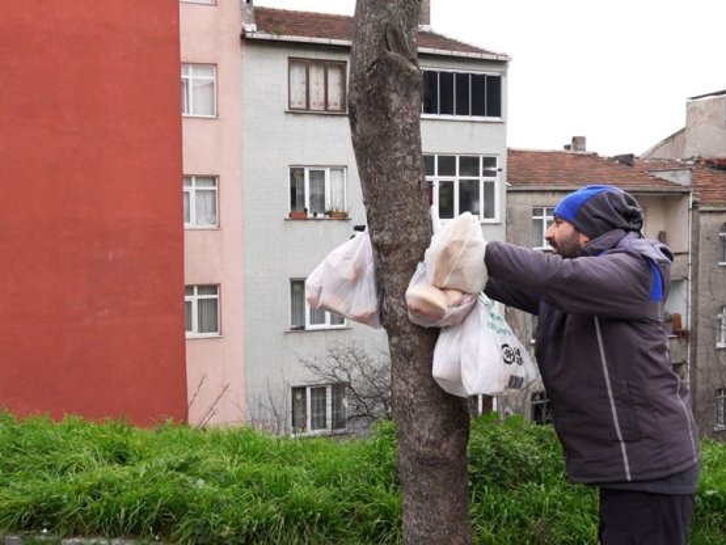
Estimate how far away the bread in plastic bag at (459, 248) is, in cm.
307.4
